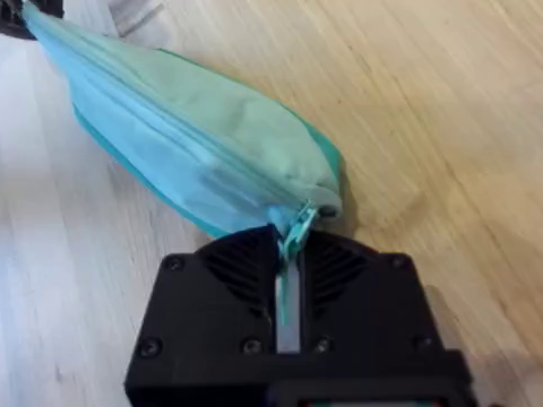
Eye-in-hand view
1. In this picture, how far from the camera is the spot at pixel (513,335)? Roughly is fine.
It's roughly 0.19m from the lens.
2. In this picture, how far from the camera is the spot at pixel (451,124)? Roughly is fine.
It's roughly 0.23m from the lens.
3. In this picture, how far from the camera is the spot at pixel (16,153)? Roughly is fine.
It's roughly 0.35m from the lens.
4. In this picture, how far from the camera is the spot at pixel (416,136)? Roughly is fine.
It's roughly 0.24m from the lens.
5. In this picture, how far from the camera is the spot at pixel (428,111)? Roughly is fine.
It's roughly 0.24m from the lens.
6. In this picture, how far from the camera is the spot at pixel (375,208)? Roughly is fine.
It's roughly 0.23m from the lens.
